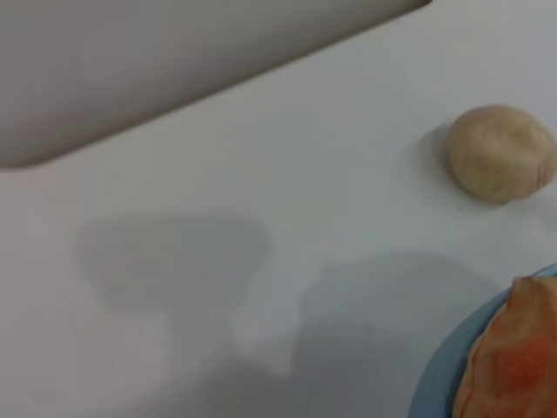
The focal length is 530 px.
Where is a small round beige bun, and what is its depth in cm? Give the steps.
Pixel: (500, 154)
Opposite edges: (486, 106), (517, 200)
Size in the image = √((517 - 486)² + (200 - 106)²) = 99 px
Physical size ≈ 5.9 cm
Depth = focal length × physical size / size in the image = 530 × 5.9 / 99 = 31.6 cm
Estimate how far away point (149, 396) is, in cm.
26.2
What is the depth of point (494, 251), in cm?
32.2
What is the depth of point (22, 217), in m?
0.297
